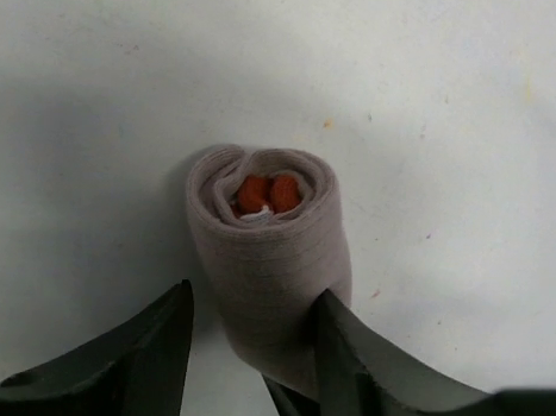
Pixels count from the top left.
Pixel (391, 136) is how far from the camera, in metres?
About 0.196 m.
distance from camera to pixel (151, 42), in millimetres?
About 126 mm.
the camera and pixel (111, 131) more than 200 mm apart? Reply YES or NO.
NO.
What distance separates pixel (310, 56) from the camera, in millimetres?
About 159 mm.
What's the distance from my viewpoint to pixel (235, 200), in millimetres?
About 136 mm.
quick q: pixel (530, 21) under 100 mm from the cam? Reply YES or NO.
NO.
